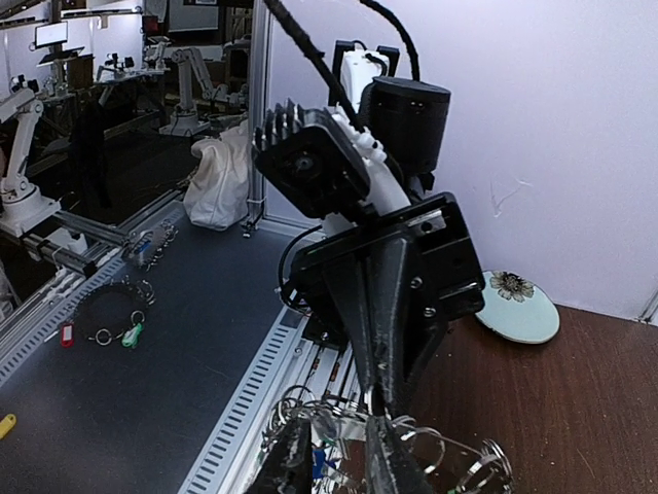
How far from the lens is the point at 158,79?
3.560 meters

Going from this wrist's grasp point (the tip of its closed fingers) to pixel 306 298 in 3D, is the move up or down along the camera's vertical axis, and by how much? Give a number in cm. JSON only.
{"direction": "up", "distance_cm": 2.4}

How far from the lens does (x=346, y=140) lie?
148 millimetres

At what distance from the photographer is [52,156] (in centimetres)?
241.0

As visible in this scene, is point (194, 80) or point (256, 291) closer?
point (256, 291)

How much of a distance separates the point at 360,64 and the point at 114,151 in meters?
3.662

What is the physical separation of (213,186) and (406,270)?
603 millimetres

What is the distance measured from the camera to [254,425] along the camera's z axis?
0.381 m

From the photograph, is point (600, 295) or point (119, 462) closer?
point (119, 462)

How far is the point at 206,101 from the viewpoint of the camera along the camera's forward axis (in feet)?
3.711

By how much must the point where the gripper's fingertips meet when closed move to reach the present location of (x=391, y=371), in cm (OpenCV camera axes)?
(2.1, -0.6, 3.6)

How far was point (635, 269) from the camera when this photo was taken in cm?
60.1

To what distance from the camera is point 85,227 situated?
25.65 inches

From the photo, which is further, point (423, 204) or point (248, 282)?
point (248, 282)

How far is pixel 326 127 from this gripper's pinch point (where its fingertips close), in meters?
0.105

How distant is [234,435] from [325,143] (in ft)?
1.228

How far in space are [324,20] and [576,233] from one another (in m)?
0.656

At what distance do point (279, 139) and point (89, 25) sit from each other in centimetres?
402.9

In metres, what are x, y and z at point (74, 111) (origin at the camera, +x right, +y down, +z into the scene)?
(-2.367, -1.210, 2.420)

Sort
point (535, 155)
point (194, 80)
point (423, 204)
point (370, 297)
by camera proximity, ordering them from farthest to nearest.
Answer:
point (194, 80)
point (535, 155)
point (423, 204)
point (370, 297)

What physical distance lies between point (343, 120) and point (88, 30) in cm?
399.8

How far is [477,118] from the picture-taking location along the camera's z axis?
1.880 feet

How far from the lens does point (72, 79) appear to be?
91.16 inches

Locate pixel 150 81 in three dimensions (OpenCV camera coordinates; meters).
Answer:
(-2.263, -2.006, 3.592)

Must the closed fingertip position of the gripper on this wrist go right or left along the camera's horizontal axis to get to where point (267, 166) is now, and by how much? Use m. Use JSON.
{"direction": "left", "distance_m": 0.028}

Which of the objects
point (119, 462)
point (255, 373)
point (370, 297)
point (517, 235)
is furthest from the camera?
point (517, 235)

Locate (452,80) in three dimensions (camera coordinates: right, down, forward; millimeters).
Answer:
(212, -290, 550)
